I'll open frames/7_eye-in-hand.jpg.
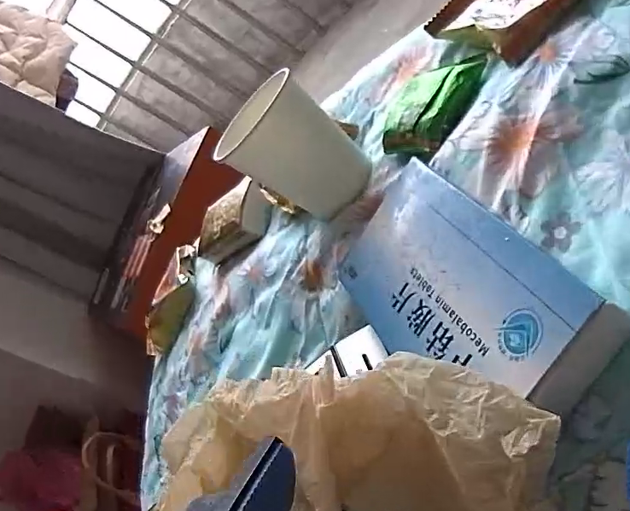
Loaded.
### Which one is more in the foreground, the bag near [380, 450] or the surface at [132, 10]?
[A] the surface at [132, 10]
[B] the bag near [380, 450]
[B]

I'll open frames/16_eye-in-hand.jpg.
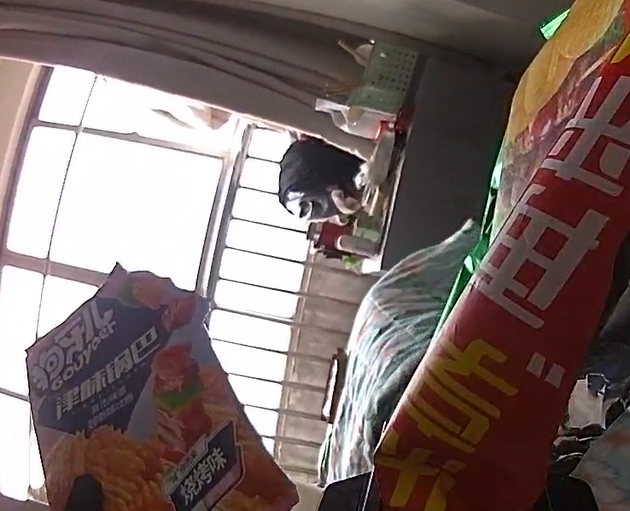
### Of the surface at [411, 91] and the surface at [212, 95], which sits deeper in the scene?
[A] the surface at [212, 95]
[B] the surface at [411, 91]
[A]

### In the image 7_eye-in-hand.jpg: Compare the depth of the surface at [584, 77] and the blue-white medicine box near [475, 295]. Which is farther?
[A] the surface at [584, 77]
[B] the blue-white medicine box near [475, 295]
[A]

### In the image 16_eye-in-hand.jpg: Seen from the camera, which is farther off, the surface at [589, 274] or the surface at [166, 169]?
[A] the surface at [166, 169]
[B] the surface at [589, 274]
[A]

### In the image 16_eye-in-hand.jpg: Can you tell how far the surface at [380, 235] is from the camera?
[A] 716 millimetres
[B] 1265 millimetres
[B]

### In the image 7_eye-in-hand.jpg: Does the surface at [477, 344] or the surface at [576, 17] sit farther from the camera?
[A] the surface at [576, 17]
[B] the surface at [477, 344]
[A]

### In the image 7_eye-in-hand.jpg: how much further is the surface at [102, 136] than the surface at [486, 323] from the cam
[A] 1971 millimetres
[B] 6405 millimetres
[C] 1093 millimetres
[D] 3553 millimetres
[C]

